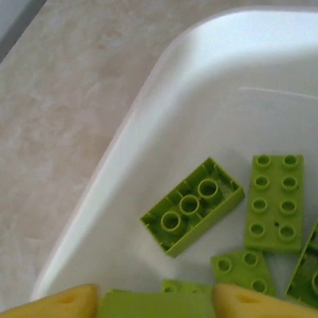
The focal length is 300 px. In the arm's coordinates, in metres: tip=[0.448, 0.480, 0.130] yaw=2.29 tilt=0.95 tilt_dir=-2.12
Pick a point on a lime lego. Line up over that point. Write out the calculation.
Lime lego: at (155, 314)
Going straight down, the gripper lands at: (156, 299)
Offset right in the picture: about 0.004 m
Offset up in the picture: about -0.005 m
Picture right, in the arm's axes = (cos(yaw), sin(yaw)) = (cos(2.29), sin(2.29)) = (-0.659, 0.752)
Picture up, in the arm's axes = (-sin(yaw), cos(yaw)) = (-0.752, -0.659)
Move = offset right * picture right + offset up * picture up = 0.004 * (-0.659, 0.752) + (-0.005) * (-0.752, -0.659) = (0.001, 0.006) m
Target = tip + move = (0.448, 0.480) + (0.001, 0.006) = (0.449, 0.486) m
Length of the move = sqrt(0.001^2 + 0.006^2) = 0.006 m
Lined up before moving (within 0.02 m)? 0.006 < 0.02, so yes
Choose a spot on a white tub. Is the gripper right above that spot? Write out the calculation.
White tub: at (307, 91)
Going straight down, the gripper lands at: (156, 299)
Offset right in the picture: about 0.074 m
Offset up in the picture: about 0.136 m
Picture right, in the arm's axes = (cos(yaw), sin(yaw)) = (cos(2.29), sin(2.29)) = (-0.659, 0.752)
Picture up, in the arm's axes = (-sin(yaw), cos(yaw)) = (-0.752, -0.659)
Move = offset right * picture right + offset up * picture up = 0.074 * (-0.659, 0.752) + 0.136 * (-0.752, -0.659) = (-0.151, -0.034) m
Target = tip + move = (0.448, 0.480) + (-0.151, -0.034) = (0.297, 0.446) m
Length of the move = sqrt((-0.151)^2 + (-0.034)^2) = 0.155 m
Lined up (within 0.02 m)? 0.155 >= 0.02, so no
